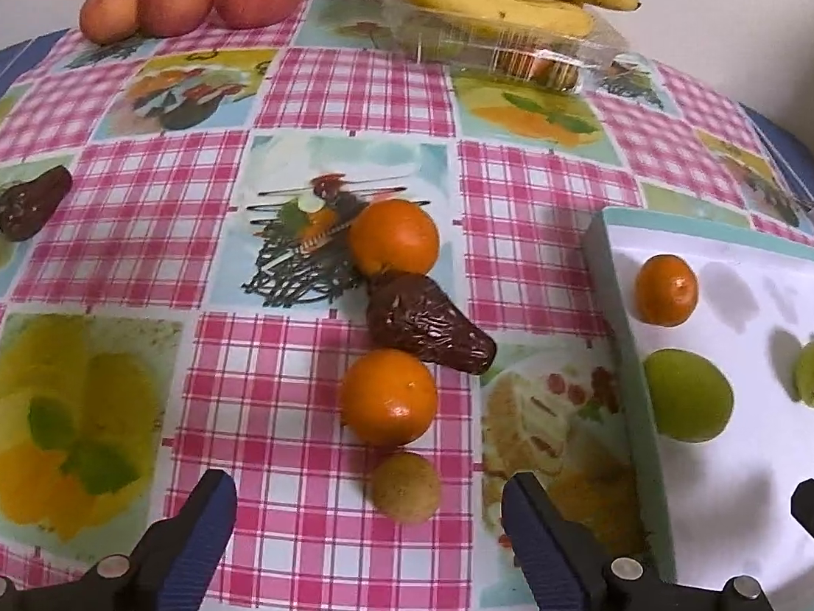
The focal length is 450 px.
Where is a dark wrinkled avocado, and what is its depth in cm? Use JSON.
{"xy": [412, 316], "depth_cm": 17.2}
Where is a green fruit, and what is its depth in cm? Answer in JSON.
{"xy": [690, 393], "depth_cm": 15.5}
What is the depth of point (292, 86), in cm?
27.0
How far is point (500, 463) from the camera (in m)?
0.18
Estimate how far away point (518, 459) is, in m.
0.18
